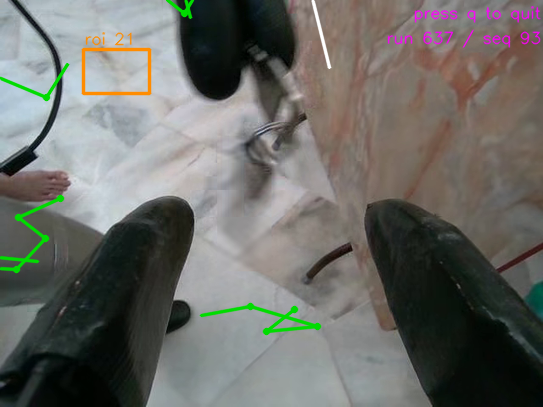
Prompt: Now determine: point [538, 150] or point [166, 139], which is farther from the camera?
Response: Farther: point [166, 139]

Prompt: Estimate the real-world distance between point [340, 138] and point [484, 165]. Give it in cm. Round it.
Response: About 37 cm.

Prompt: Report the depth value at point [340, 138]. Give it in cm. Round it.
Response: It's 73 cm away.

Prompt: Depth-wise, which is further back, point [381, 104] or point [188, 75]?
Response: That would be point [381, 104].

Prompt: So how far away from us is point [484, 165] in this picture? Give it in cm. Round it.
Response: It's roughly 38 cm from the lens.

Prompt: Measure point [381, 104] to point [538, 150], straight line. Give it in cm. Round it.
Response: I'd say 28 cm.

